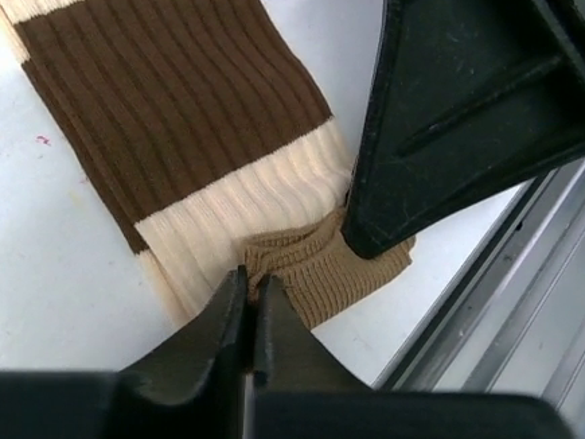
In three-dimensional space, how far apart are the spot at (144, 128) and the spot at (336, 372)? 10.2 centimetres
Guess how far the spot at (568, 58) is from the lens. 12.1 centimetres
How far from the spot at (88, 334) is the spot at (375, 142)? 9.5 centimetres
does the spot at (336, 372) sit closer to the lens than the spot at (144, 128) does Yep
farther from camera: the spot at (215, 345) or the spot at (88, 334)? The spot at (88, 334)
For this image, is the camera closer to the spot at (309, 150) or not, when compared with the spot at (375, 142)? Nope
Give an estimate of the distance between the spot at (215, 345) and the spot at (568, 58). 10.1 centimetres
